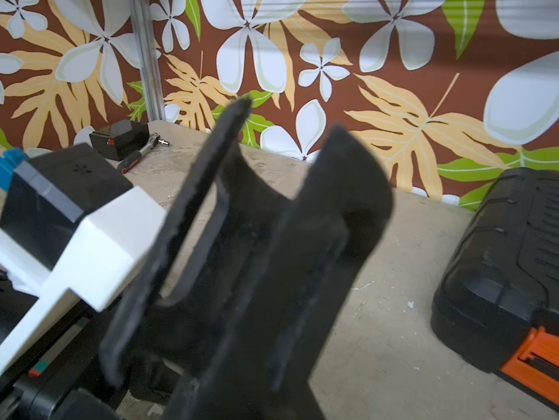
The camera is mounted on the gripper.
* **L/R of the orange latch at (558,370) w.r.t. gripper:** Right
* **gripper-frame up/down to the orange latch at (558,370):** 86 mm down
